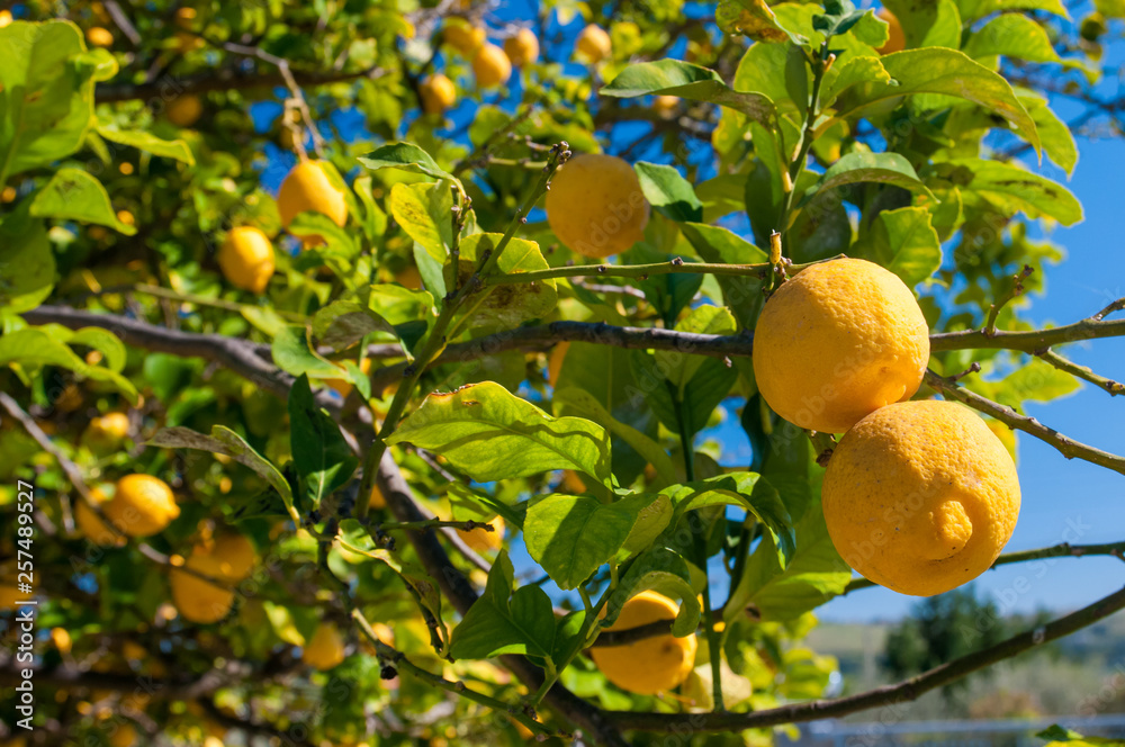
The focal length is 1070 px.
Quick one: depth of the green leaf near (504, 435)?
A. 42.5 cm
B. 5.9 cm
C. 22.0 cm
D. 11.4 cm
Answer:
A. 42.5 cm
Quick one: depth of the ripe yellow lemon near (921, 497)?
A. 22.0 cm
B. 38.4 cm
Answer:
B. 38.4 cm
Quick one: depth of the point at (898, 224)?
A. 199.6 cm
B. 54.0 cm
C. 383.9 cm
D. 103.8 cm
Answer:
B. 54.0 cm
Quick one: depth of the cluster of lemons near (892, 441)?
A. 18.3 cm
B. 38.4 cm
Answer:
B. 38.4 cm
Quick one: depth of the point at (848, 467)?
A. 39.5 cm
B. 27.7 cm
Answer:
A. 39.5 cm
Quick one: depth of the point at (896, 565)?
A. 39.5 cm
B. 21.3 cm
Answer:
A. 39.5 cm
